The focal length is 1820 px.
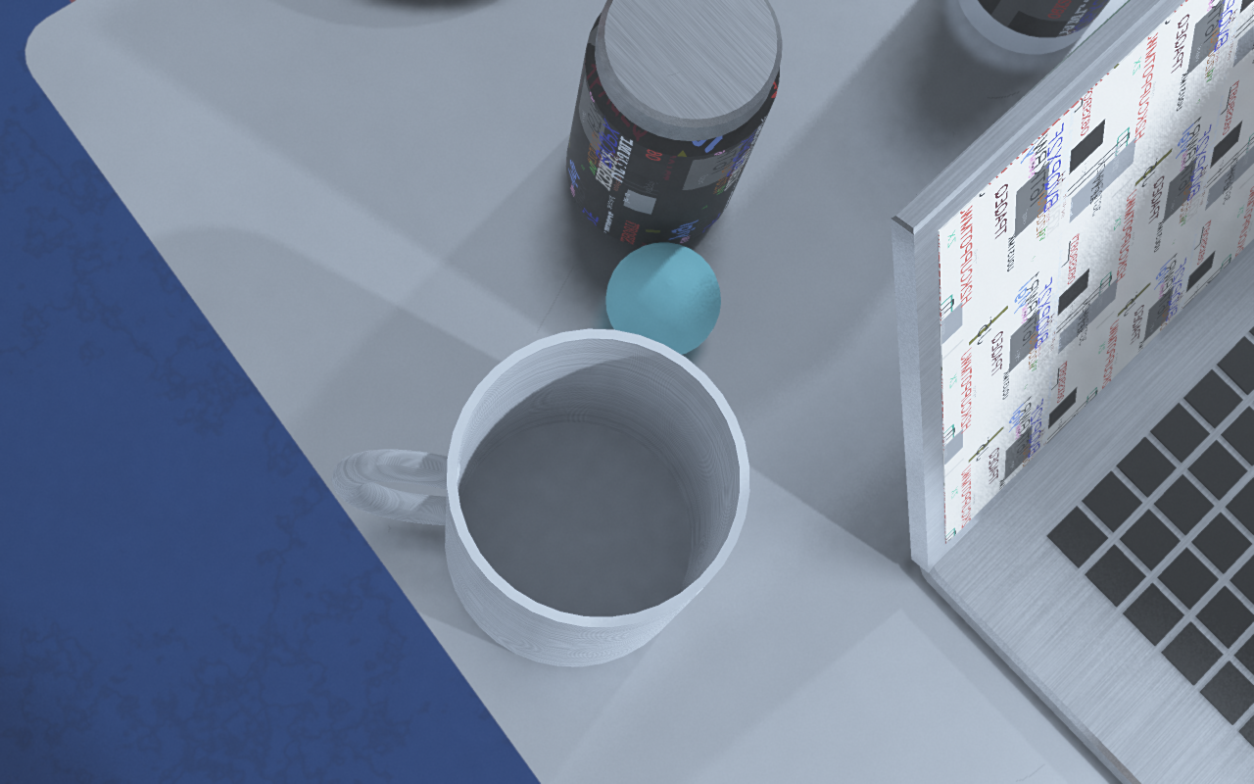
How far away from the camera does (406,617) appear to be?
58.43 inches

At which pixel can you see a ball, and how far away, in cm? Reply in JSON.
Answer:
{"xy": [664, 296], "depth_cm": 63.0}

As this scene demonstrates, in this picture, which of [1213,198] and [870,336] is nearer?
[1213,198]

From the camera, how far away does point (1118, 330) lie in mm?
631

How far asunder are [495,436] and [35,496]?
3.147ft

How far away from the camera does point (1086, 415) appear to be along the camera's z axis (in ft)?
2.184

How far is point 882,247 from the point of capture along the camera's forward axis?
68.7 cm

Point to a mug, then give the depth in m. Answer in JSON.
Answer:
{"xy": [576, 494], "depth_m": 0.647}

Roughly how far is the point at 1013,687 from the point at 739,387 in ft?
0.477

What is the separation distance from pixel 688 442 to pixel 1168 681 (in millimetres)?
196

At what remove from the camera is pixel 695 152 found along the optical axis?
58.4 cm

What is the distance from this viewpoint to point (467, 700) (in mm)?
1473

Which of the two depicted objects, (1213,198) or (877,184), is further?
(877,184)

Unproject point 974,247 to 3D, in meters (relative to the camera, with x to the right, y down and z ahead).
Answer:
(0.095, -0.039, 0.497)

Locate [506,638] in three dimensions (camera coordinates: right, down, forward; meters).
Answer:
(-0.040, 0.083, 0.611)

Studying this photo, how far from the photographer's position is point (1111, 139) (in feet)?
1.707

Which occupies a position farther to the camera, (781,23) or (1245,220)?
(781,23)

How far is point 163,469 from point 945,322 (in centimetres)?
108.9

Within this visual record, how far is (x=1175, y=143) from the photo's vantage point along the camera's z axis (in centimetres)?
55.9
